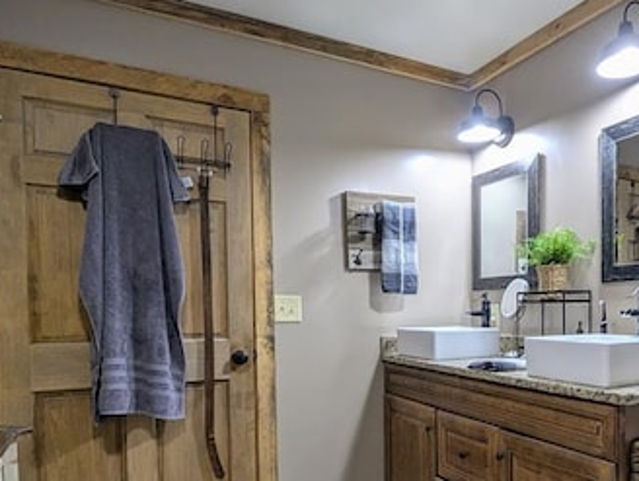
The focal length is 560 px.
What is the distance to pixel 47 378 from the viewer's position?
231cm

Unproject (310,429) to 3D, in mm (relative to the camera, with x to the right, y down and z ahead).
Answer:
(-35, 887, 2575)

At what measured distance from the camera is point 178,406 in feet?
7.58

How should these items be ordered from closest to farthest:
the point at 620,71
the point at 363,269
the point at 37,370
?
the point at 620,71 → the point at 37,370 → the point at 363,269

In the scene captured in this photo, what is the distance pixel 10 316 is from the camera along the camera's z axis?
231 centimetres

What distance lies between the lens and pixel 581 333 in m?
2.12

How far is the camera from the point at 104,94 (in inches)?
98.5

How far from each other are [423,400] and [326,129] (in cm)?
133

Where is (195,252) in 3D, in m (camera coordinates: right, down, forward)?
(-0.49, 0.07, 2.51)

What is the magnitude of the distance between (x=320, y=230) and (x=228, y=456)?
42.9 inches

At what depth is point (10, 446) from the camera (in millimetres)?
1232

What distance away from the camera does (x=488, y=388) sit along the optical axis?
6.13 ft

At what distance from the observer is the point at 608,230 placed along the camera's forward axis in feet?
6.74

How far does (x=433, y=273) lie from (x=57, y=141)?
1.68m

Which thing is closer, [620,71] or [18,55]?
[620,71]

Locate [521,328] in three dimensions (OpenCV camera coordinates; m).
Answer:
(0.96, 0.41, 2.49)

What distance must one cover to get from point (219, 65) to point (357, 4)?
638mm

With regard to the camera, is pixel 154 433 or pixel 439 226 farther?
pixel 439 226

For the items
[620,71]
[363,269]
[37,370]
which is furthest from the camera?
[363,269]

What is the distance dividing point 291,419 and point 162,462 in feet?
1.80

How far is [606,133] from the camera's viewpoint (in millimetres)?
2105

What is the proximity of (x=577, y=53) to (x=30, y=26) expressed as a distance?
209 centimetres

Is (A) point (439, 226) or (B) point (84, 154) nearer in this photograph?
(B) point (84, 154)
